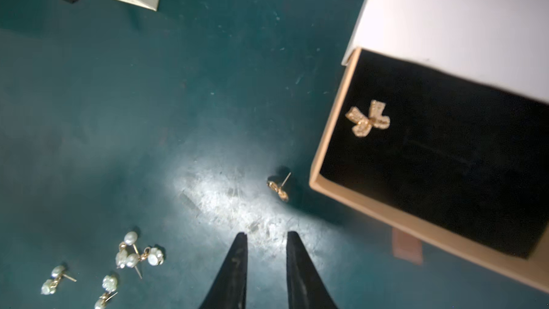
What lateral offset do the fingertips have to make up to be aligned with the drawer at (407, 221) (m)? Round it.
right 0.05 meters
